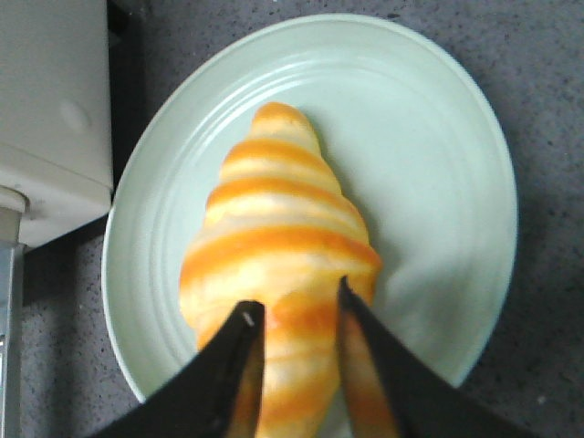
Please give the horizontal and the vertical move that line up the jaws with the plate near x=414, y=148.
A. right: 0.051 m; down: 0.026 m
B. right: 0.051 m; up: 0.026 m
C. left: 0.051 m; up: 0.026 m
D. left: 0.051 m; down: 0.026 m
B.
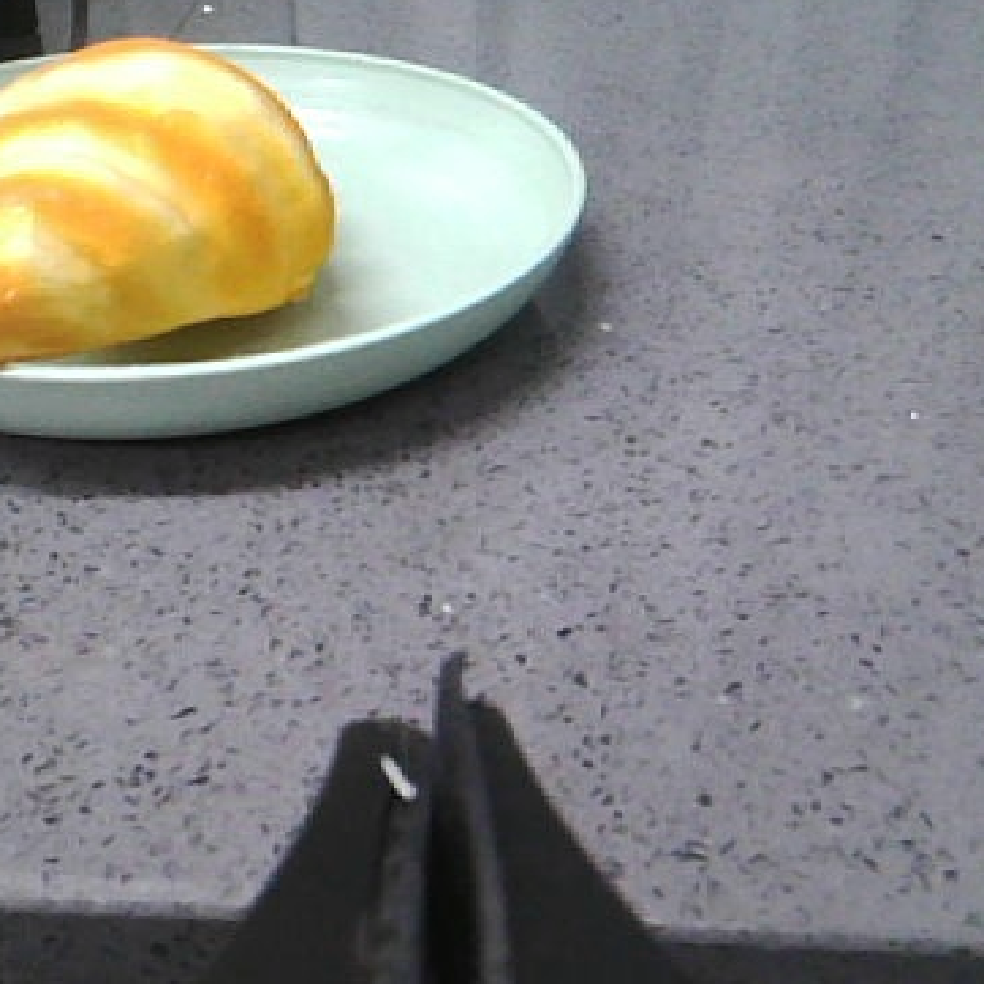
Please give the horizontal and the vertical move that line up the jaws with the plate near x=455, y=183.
Right: 0.009 m; up: 0.014 m
